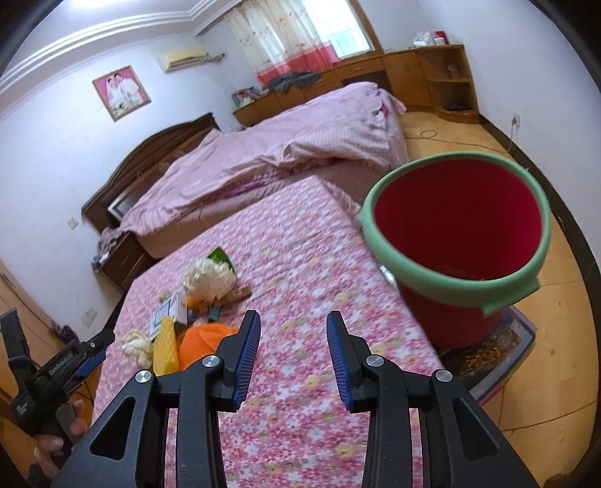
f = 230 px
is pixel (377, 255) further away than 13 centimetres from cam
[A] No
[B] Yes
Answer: [B]
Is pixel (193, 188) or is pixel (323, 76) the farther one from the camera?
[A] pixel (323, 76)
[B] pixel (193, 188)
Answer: [A]
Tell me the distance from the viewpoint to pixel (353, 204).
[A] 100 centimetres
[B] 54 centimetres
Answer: [B]
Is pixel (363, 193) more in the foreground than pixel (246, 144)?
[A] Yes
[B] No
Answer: [A]
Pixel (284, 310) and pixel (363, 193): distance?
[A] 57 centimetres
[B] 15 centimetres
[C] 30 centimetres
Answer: [A]
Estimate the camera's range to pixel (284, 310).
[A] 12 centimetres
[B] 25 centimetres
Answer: [B]
